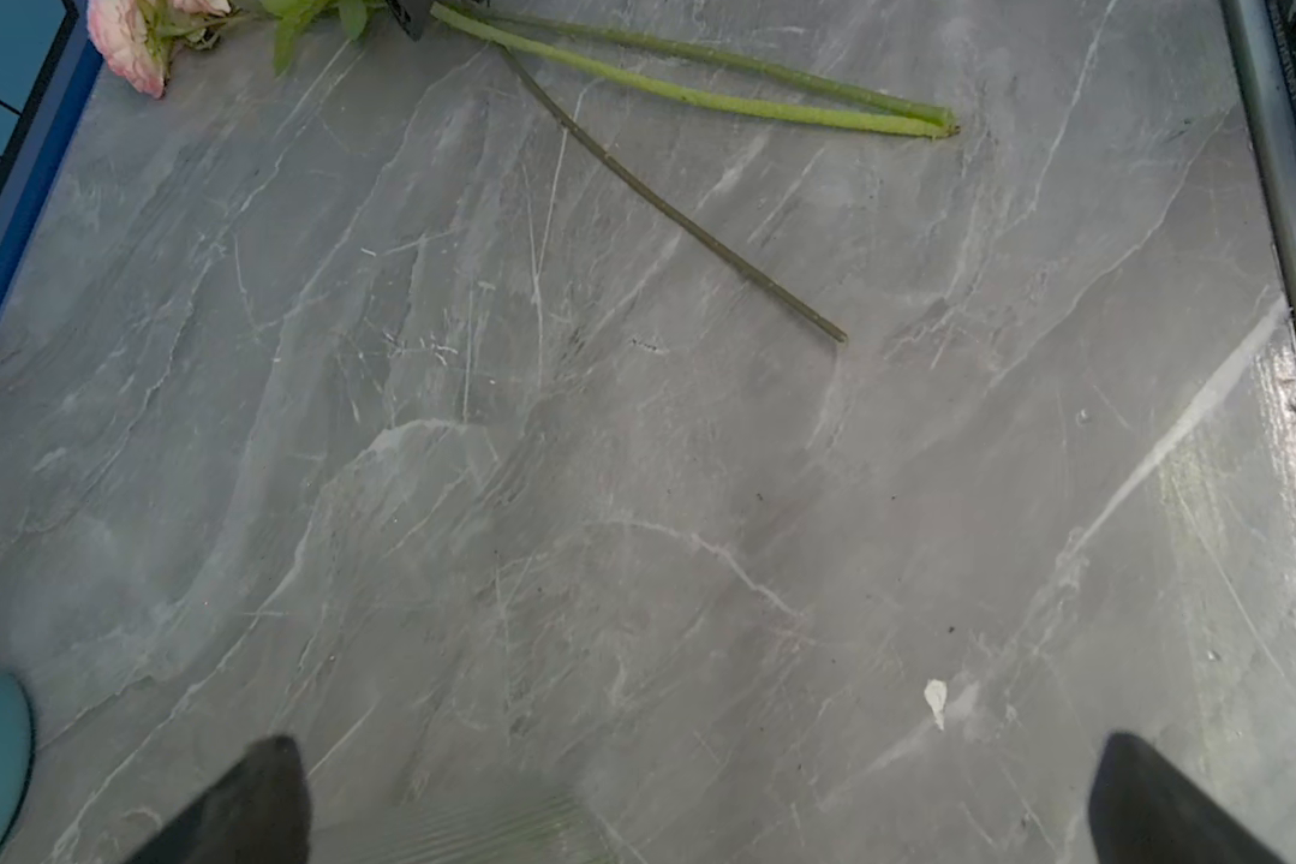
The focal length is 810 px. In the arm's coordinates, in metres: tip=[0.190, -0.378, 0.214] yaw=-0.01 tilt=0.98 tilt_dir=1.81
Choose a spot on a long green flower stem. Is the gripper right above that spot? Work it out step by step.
Long green flower stem: at (789, 77)
Spot straight below the gripper: (906, 765)
Offset right in the image ≈ -0.020 m
Offset up in the image ≈ 0.268 m
Image right, in the arm's axes = (cos(yaw), sin(yaw)) = (cos(-0.01), sin(-0.01)) = (1.000, -0.010)
Image up, in the arm's axes = (-sin(yaw), cos(yaw)) = (0.010, 1.000)
Move = offset right × image right + offset up × image up = -0.020 × (1.000, -0.010) + 0.268 × (0.010, 1.000) = (-0.017, 0.268) m
Goal = tip + move = (0.190, -0.378) + (-0.017, 0.268) = (0.173, -0.110) m
Length of the move = √((-0.017)² + 0.268²) = 0.269 m
Lined up (within 0.02 m)? 0.269 ≥ 0.02, so no
